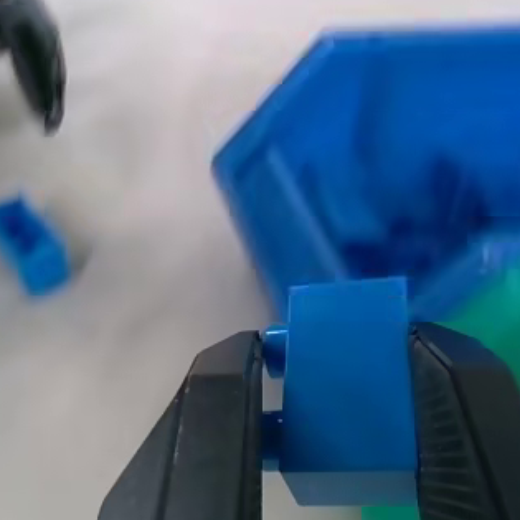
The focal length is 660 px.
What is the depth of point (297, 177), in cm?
24.6
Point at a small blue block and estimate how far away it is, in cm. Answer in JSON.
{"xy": [28, 245], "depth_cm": 23.4}
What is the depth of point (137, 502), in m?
0.064
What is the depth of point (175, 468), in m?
0.066
